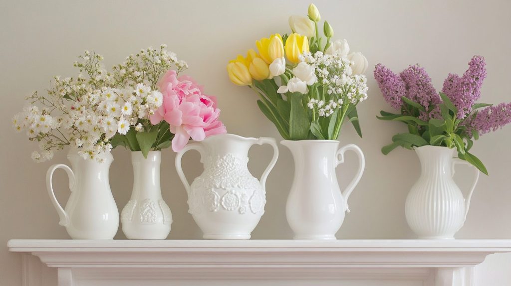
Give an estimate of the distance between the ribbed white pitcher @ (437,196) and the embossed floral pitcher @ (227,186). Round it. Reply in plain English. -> The straight-line distance between the ribbed white pitcher @ (437,196) and the embossed floral pitcher @ (227,186) is 0.4 m.
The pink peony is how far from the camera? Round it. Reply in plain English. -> Relative to the camera, the pink peony sits at a depth of 1.5 m.
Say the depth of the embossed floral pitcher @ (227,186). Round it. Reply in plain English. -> From where the picture was taken, the embossed floral pitcher @ (227,186) is about 1.5 m away.
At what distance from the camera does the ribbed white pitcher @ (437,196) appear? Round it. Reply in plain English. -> The ribbed white pitcher @ (437,196) sits 1.5 m from the camera.
